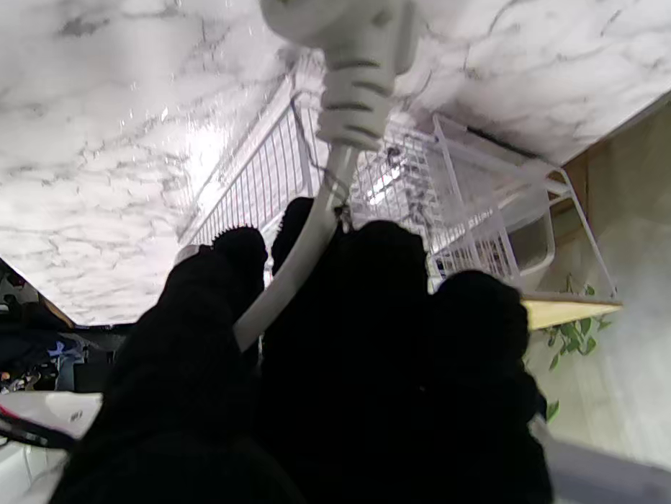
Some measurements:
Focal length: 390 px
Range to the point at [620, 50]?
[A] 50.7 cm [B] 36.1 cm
B
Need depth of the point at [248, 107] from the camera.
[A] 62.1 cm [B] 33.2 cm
B
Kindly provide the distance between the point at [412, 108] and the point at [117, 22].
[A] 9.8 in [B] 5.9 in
A
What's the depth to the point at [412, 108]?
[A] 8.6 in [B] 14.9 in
B
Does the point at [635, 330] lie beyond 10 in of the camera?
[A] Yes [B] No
A
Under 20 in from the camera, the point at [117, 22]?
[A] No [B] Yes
B
